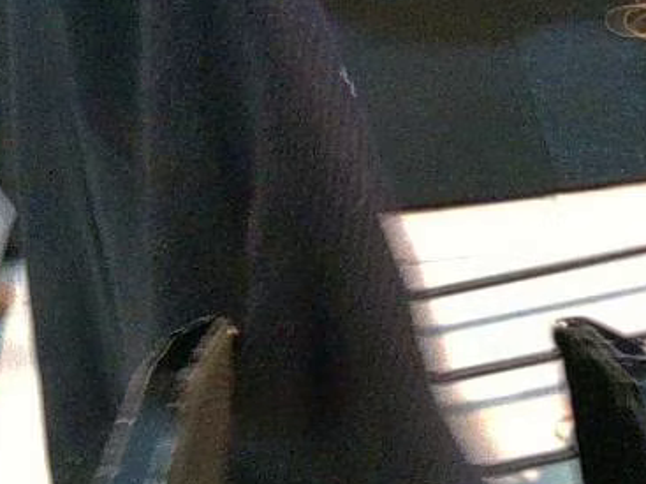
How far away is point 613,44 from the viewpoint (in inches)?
42.74

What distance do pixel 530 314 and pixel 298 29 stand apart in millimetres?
817

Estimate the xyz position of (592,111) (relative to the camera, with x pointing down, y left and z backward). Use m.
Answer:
(-0.187, -0.386, -1.021)

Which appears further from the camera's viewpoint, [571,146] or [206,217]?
[571,146]

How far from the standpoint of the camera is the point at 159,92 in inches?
4.31

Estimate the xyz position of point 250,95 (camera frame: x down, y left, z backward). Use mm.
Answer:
(-20, 10, -100)

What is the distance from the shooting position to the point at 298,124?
0.309 feet

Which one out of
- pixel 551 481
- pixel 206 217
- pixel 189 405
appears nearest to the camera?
pixel 189 405

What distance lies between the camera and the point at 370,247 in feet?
0.30

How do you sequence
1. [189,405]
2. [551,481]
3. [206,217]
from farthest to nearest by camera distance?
[551,481] > [206,217] > [189,405]

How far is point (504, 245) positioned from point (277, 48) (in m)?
0.86

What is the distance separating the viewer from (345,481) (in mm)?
100

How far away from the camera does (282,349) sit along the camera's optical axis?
10.1cm

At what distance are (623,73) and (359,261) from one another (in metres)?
1.09

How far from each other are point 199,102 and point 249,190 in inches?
0.61

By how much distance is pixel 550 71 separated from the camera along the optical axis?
1072mm

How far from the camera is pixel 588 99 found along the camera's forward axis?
1035mm

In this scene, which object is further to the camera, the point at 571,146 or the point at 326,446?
the point at 571,146

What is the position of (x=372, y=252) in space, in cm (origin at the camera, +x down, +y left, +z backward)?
(0.1, -0.6, -9.1)

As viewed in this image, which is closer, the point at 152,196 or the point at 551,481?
the point at 152,196

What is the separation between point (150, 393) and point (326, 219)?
0.101 ft

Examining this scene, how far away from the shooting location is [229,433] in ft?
0.32

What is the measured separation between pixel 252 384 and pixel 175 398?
2.6 cm
